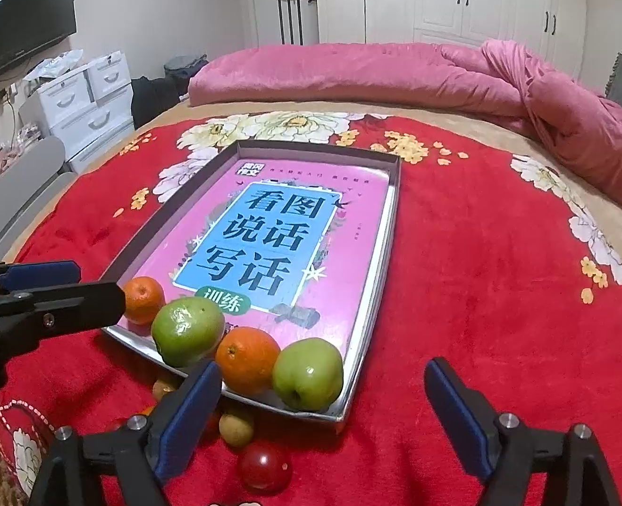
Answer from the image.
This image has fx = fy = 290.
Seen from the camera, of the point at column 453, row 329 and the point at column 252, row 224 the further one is the point at column 252, row 224.
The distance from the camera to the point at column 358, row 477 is 5.0 in.
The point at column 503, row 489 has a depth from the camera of 1.4 in.
